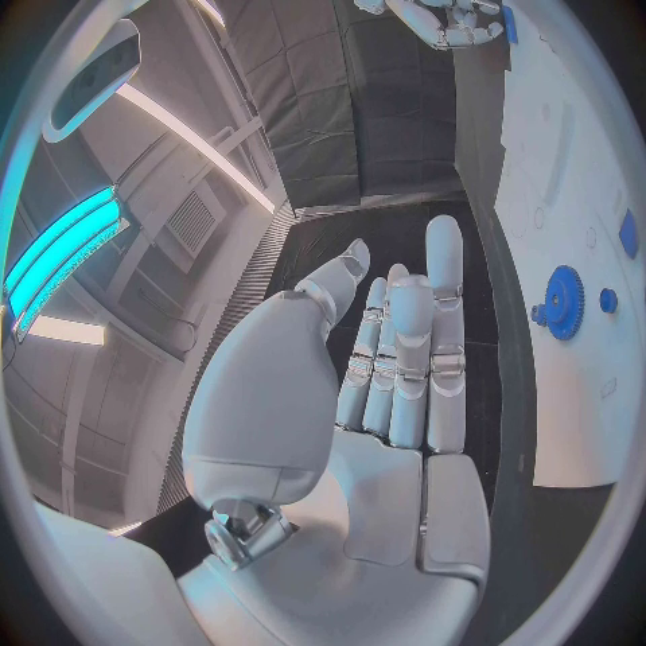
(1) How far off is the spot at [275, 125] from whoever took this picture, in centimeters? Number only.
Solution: 81.6
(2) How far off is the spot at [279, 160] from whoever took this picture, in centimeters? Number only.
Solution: 99.5
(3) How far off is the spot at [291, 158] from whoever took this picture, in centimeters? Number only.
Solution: 97.5
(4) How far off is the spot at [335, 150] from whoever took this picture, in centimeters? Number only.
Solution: 89.9
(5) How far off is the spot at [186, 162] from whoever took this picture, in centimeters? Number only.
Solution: 112.0
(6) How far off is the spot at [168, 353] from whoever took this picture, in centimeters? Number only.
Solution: 132.8
